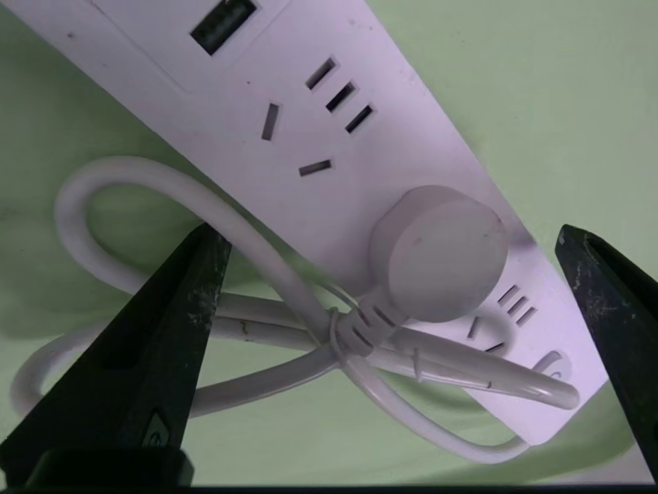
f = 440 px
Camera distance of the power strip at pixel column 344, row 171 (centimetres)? 9.6 centimetres
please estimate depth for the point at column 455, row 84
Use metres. 0.129 metres
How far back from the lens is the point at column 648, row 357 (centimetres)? 7.9 centimetres
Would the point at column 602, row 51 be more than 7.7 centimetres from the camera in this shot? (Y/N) Y
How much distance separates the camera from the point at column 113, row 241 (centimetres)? 11.6 centimetres
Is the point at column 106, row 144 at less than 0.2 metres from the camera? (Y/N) Y
